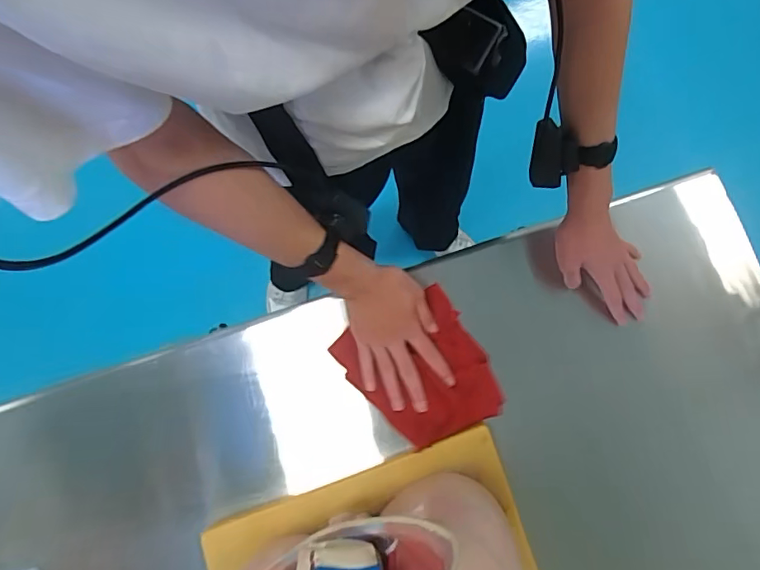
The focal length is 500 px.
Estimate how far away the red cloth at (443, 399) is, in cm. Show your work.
Endpoints: (346, 329), (425, 447)
Real size ≈ 17.9 cm
Apparent size = √((425 − 346)² + (447 − 329)²) = 142 px
Distance from the camera = focal length × real size ÷ apparent size = 500 × 17.9 ÷ 142 = 63.0 cm
